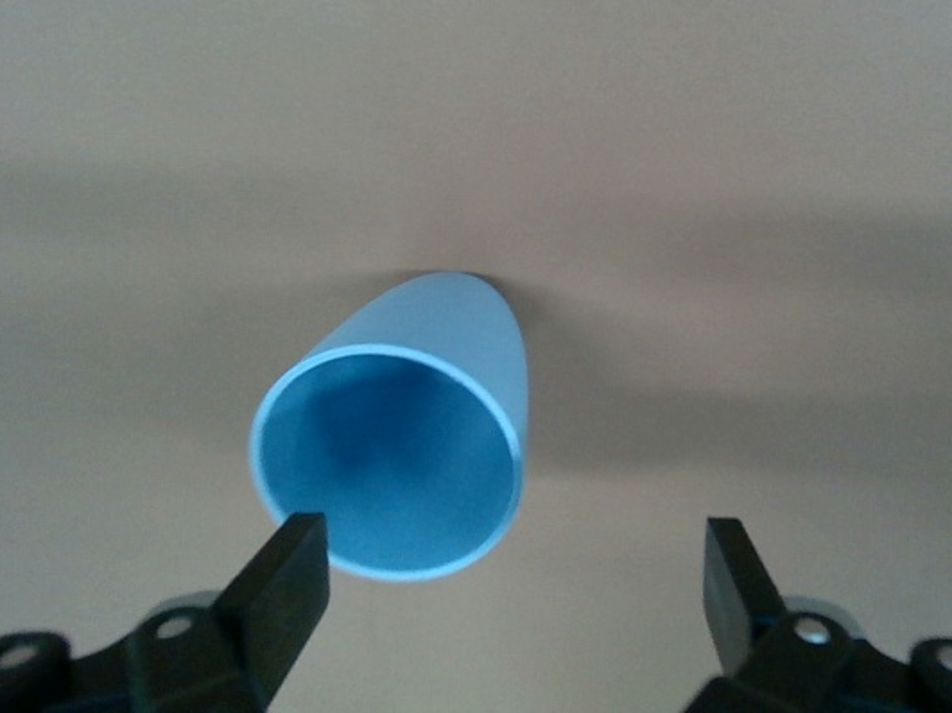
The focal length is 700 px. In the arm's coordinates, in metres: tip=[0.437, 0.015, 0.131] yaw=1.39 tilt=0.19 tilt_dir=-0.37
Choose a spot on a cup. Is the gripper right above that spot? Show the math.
Cup: pixel (393, 434)
Going straight down, the gripper lands at: (535, 438)
Error right in the image ≈ -0.057 m
Error up in the image ≈ -0.024 m
Image right, in the arm's axes = (cos(yaw), sin(yaw)) = (cos(1.39), sin(1.39)) = (0.180, 0.984)
Image up, in the arm's axes = (-sin(yaw), cos(yaw)) = (-0.984, 0.180)
Move = error right × image right + error up × image up = -0.057 × (0.180, 0.984) + (-0.024) × (-0.984, 0.180) = (0.013, -0.060) m
New position = tip + move = (0.437, 0.015) + (0.013, -0.060) = (0.450, -0.045) m
Distance to move = √(0.013² + (-0.060)²) = 0.061 m
Lined up (within 0.02 m)? 0.061 ≥ 0.02, so no
